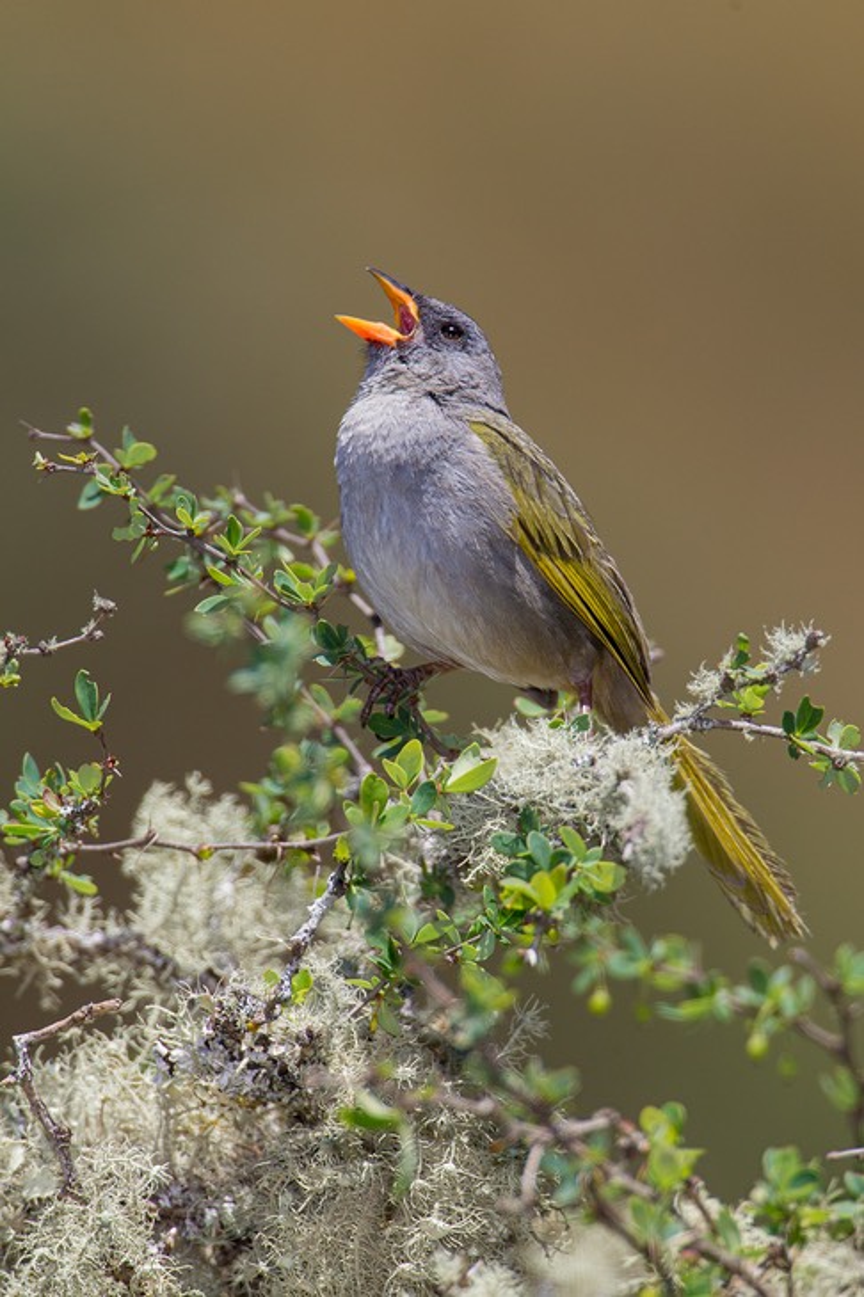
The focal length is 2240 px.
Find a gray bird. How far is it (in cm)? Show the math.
Pixel: (507, 564)
Edge pixels: (342, 318), (779, 937)
Span in the image = sqrt((779 - 342)**2 + (937 - 318)**2) = 758 px
Actual span ~ 19.1 cm
Distance from the camera = focal length * actual span / span in the image = 2240 * 19.1 / 758 = 56.4 cm
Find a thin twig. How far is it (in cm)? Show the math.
Pixel: (201, 848)
Edge pixels: (70, 848), (340, 834)
Span in the image = sqrt((340 - 70)**2 + (848 - 834)**2) = 270 px
Actual span ~ 5.3 cm
Distance from the camera = focal length * actual span / span in the image = 2240 * 5.3 / 270 = 44.0 cm
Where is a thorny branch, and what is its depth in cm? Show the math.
Pixel: (246, 574)
Edge pixels: (25, 425), (434, 734)
Span in the image = sqrt((434 - 25)**2 + (734 - 425)**2) = 513 px
Actual span ~ 10.7 cm
Distance from the camera = focal length * actual span / span in the image = 2240 * 10.7 / 513 = 46.7 cm
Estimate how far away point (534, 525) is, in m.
0.57
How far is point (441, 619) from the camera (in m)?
0.56
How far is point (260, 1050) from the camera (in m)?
0.41
